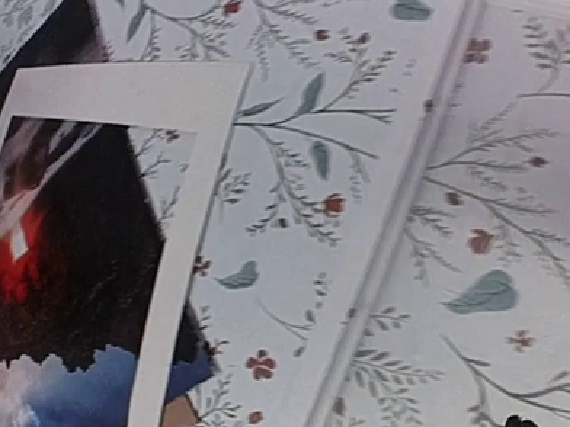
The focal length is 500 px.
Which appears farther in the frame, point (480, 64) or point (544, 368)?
point (480, 64)

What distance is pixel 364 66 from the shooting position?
0.26 m

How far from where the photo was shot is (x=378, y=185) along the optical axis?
0.24 metres

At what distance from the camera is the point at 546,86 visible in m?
0.21

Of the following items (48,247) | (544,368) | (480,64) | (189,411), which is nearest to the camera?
(544,368)

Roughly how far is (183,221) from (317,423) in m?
0.14

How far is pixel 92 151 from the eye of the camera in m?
0.36

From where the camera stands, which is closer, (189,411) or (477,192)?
(477,192)

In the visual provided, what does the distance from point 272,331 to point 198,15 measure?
227mm

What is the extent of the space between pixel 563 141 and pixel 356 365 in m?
0.15

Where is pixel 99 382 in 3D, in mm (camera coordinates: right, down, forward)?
(-127, 113, 308)

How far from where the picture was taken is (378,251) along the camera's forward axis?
9.37 inches

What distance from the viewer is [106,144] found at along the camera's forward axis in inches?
13.77

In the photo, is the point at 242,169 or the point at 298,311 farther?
the point at 242,169

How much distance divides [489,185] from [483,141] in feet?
0.07

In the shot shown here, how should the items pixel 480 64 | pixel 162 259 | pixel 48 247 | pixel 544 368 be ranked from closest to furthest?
pixel 544 368 < pixel 480 64 < pixel 162 259 < pixel 48 247

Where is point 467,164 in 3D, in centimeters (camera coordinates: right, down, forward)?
(8.7, -2.3, 22.5)

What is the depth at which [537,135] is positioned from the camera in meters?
0.21

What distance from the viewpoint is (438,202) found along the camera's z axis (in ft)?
0.75

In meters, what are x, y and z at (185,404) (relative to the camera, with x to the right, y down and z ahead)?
(-0.060, 0.111, 0.272)

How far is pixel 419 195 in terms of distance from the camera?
234 mm

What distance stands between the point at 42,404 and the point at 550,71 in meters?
0.40

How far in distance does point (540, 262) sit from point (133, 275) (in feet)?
0.78
